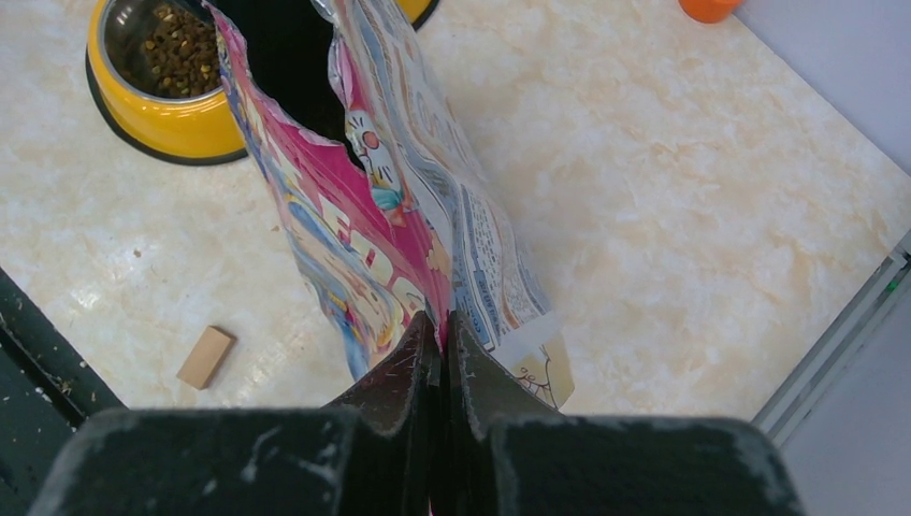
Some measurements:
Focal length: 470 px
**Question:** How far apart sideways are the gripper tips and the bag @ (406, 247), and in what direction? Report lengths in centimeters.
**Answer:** It comes to 1.1 centimeters to the left.

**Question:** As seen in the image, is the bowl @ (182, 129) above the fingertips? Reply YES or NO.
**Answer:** YES.

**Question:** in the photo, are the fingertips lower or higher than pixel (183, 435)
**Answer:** The fingertips are higher in the photo.

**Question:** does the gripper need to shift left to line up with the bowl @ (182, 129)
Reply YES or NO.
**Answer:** YES

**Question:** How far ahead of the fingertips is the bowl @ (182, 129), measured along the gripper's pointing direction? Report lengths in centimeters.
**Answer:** 27.5 centimeters from the fingertips.

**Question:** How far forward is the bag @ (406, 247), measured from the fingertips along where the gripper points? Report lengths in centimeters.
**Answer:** It's 1.1 centimeters.

